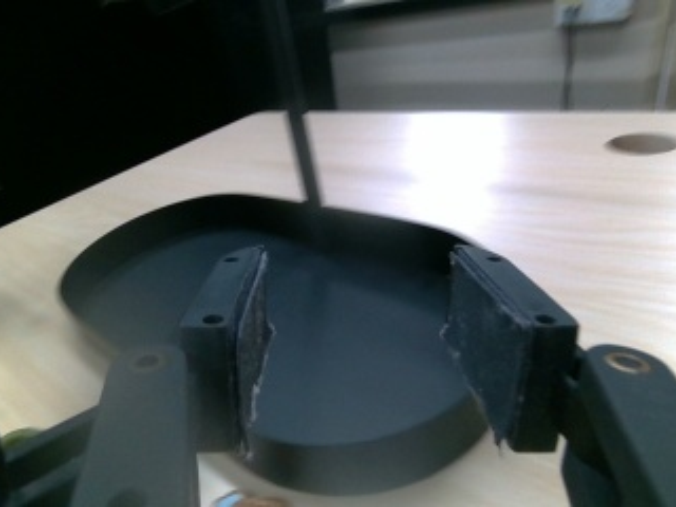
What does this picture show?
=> A robot gripper's two dark jaws are open in front of a shallow black tray or pan on a light wood table.
The surface at x=142, y=170 and the tray near x=98, y=277: which of them is farther from the lens? Reply in plain English.
=> In terms of distance to the camera, between the surface at x=142, y=170 and the tray near x=98, y=277 the larger belongs to the surface at x=142, y=170.
Depth reading at the surface at x=607, y=155? Reply in plain English.
=> Measured from the camera, the surface at x=607, y=155 is 37.7 cm away.
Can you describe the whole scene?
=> A shallow, rounded black tray or pan with nothing visible in it sits on a light wood-grain table, with a thin dark upright bar at its far side. Two dark gripper jaws with worn pads reach in from the left and right, and small bits of other objects show at the bottom edge. Behind the table there is a very dark area on the left and a pale wall with a cable on the right, while a bright reflection shines on the tabletop.
What's the distance from my viewpoint to the surface at x=34, y=324? Reply in plain English.
=> The surface at x=34, y=324 is at a depth of 30.3 cm.
Distance from the surface at x=626, y=233 to the tray near x=98, y=277? Reply in plain English.
=> As the crow flies, the tray near x=98, y=277 to the surface at x=626, y=233 is 35.3 cm.
